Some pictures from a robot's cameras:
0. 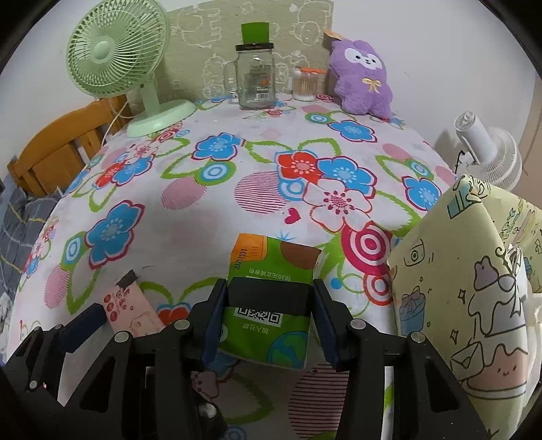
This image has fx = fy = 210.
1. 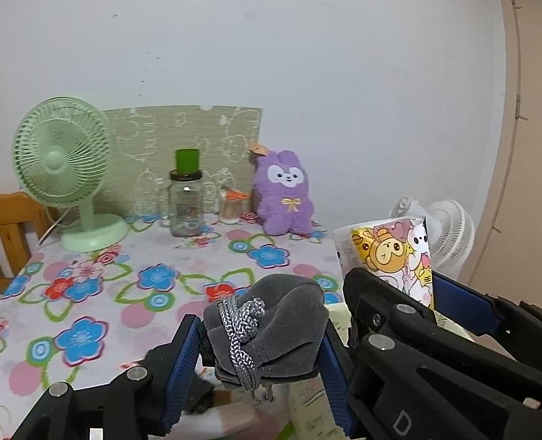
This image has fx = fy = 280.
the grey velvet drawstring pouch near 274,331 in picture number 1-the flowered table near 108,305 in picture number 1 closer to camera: grey velvet drawstring pouch
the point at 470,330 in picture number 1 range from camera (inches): 4.0
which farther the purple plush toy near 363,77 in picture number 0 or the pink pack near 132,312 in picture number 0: purple plush toy
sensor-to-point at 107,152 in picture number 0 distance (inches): 12.4
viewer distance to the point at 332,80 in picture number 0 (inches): 15.6
